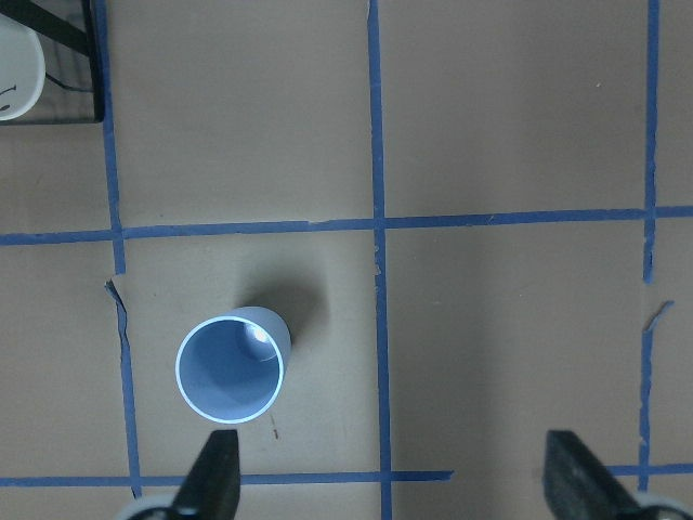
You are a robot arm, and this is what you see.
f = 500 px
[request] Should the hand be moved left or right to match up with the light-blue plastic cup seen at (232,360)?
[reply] The answer is left.
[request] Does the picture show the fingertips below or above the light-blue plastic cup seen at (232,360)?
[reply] The fingertips appear below the light-blue plastic cup seen at (232,360) in the picture.
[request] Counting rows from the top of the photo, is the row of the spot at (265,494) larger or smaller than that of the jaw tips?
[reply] The row number is larger for the spot at (265,494).
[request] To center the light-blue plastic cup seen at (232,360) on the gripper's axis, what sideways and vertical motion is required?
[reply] Move 12.0 centimetres to the left and 6.4 centimetres down.
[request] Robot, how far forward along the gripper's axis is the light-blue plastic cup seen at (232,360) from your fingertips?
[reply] Looks like 28.5 centimetres.
